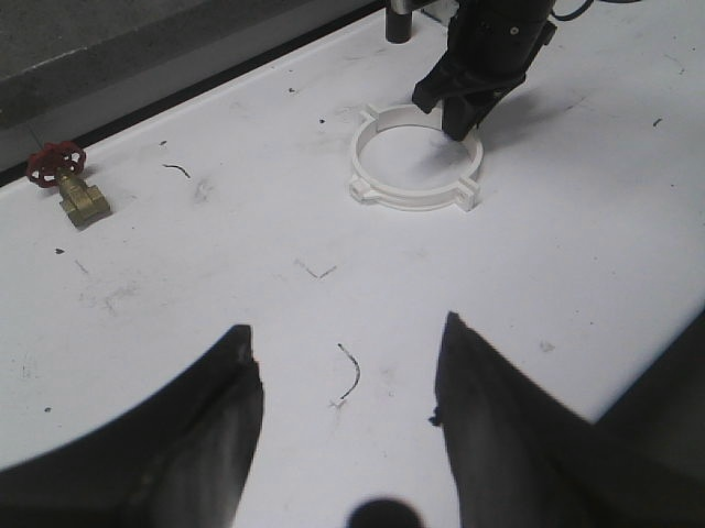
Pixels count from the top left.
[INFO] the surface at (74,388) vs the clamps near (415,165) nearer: The surface at (74,388)
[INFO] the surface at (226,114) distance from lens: 56.5 cm
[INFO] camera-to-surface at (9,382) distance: 38.5 cm
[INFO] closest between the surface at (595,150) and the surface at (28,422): The surface at (28,422)
